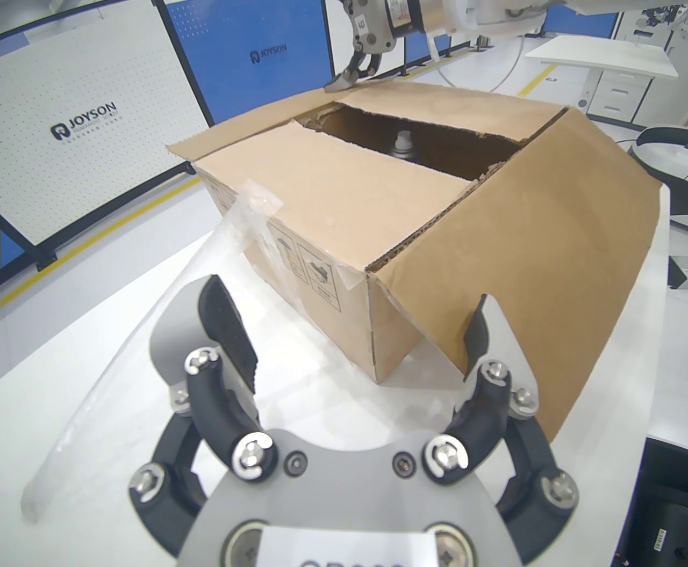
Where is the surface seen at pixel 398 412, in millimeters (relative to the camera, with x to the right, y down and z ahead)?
(44, 118, 233)

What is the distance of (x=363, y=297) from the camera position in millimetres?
143

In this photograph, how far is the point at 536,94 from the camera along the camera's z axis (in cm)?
256.2

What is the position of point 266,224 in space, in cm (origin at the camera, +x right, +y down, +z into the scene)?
(-5.9, -4.2, 18.1)

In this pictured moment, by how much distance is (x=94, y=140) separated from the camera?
5.000ft

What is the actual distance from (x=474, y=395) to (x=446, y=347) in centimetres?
4.3

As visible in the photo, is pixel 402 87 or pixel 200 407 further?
pixel 402 87

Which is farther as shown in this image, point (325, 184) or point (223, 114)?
point (223, 114)

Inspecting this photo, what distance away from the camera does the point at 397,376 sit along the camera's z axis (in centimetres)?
25.4

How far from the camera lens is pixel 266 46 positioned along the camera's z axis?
2015mm

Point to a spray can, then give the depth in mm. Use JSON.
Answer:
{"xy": [401, 142], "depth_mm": 281}

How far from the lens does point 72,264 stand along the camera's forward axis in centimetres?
151.1

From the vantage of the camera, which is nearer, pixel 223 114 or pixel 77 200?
pixel 77 200

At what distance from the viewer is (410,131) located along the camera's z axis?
28.2 centimetres

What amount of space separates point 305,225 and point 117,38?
2.328m

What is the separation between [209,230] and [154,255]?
1.146 feet

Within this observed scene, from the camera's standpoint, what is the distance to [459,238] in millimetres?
138

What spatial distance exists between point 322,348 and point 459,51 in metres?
5.799
